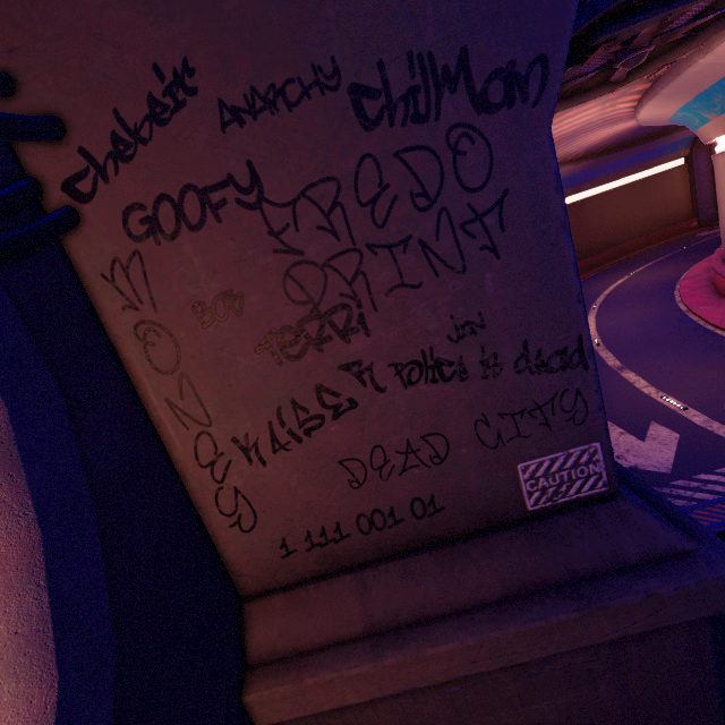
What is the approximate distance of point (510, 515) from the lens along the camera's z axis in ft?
13.4

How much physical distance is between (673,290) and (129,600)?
108 feet

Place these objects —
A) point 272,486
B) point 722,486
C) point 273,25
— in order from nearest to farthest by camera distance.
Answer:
point 273,25 < point 272,486 < point 722,486

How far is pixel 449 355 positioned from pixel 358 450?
4.58 ft

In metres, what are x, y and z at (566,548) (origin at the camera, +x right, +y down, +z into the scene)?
(2.21, 2.01, 3.91)

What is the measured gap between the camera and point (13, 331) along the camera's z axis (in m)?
2.45

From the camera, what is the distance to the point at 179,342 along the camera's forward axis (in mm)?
3645

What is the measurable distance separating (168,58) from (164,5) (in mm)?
373

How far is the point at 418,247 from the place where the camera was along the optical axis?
134 inches

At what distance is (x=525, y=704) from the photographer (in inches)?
165

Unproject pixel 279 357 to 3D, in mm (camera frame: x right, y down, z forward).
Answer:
(-844, -52, 3676)

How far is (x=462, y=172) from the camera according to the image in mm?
3262

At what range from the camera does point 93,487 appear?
294cm

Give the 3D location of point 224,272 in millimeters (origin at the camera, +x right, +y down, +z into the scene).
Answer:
(-1321, -865, 3480)

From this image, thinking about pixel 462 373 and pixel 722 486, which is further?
pixel 722 486

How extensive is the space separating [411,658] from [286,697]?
1.41 m

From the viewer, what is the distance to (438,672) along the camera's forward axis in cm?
372

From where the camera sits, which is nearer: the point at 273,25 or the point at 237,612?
the point at 273,25

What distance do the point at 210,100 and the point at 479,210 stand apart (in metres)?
2.56

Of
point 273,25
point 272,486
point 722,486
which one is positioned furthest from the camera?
point 722,486

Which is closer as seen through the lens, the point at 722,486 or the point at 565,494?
the point at 565,494

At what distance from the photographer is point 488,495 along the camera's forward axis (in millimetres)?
4035

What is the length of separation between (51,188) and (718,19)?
1653 centimetres
